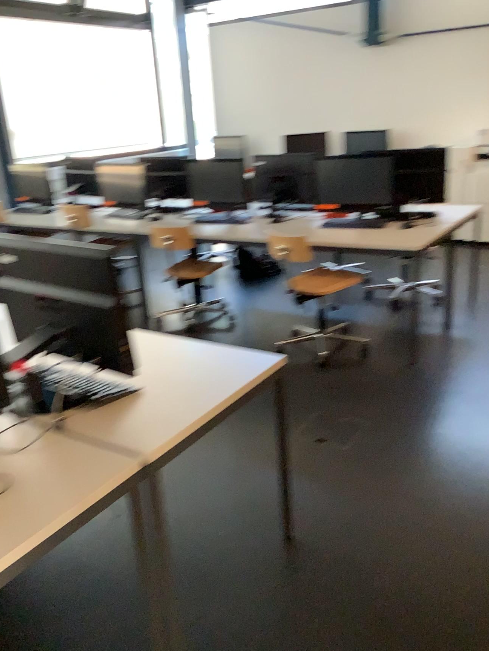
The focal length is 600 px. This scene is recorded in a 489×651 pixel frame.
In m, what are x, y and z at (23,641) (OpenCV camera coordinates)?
(-0.70, 1.00, 1.91)

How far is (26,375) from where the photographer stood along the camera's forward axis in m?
1.81

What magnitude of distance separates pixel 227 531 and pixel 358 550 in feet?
1.66

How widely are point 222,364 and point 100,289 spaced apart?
61 cm

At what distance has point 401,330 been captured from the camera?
4.19 m

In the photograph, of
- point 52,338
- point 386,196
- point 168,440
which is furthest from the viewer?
point 386,196

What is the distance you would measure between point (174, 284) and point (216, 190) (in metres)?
0.78

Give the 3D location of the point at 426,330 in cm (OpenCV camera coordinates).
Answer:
(129, 3, 430)

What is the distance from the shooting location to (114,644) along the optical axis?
1.79 m

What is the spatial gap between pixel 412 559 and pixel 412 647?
1.27 feet

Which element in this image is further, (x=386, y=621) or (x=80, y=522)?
(x=386, y=621)

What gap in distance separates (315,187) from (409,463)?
219cm

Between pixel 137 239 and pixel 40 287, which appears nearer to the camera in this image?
pixel 40 287

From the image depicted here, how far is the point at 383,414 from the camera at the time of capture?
125 inches

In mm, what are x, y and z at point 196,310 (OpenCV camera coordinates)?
(-376, -122, 4737)

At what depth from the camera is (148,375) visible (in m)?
2.03

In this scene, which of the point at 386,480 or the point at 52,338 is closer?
the point at 52,338

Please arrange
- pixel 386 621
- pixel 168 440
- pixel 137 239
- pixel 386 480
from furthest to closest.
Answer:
pixel 137 239 → pixel 386 480 → pixel 386 621 → pixel 168 440

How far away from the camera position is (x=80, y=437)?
5.43ft

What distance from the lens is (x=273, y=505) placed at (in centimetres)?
253

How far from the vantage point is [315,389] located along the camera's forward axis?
3544 mm

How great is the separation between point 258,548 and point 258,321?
99.2 inches

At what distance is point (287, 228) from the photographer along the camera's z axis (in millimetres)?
4044
